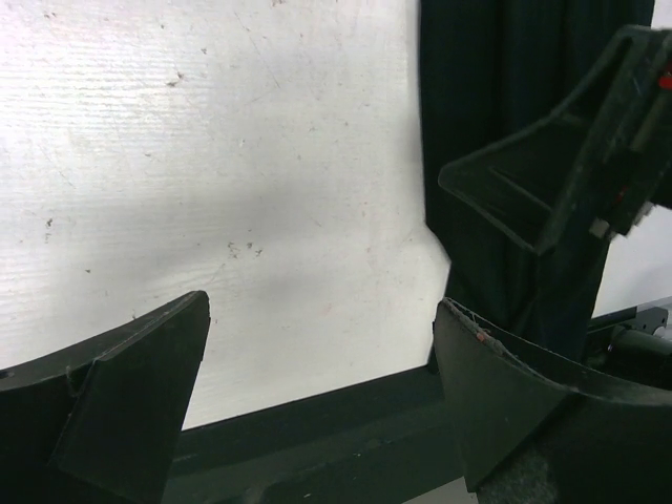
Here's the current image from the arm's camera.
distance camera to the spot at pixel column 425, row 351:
349 mm.
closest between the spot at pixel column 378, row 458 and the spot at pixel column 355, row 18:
The spot at pixel column 355, row 18.
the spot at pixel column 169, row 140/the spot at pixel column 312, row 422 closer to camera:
The spot at pixel column 169, row 140.
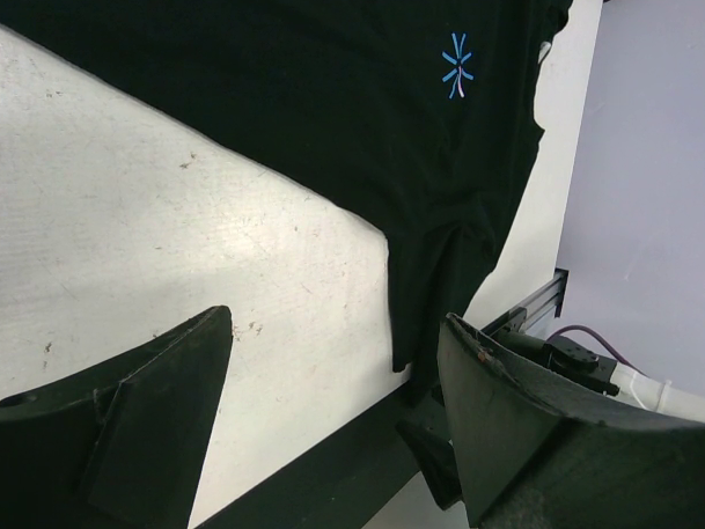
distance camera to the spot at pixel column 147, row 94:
191 mm.
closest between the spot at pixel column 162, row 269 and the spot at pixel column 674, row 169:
The spot at pixel column 162, row 269.
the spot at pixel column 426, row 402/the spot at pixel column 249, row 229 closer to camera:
The spot at pixel column 249, row 229.
